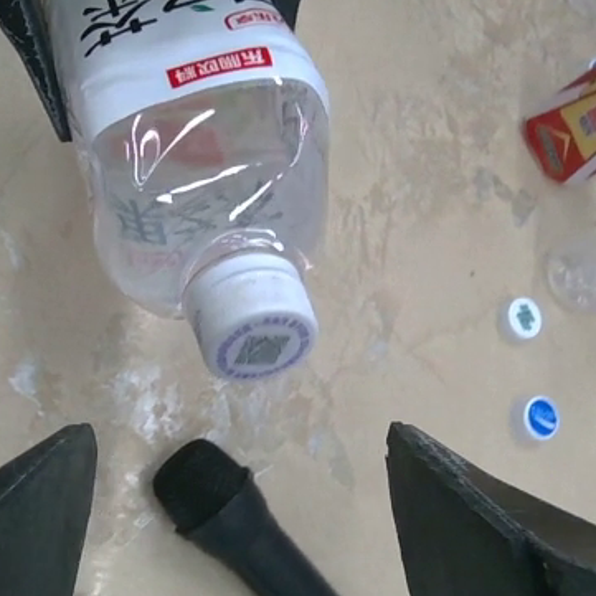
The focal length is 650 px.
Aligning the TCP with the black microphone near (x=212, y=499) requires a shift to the left.
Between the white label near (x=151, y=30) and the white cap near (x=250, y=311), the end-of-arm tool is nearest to the white cap.
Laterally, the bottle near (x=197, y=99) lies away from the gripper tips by 1.1 cm to the left.
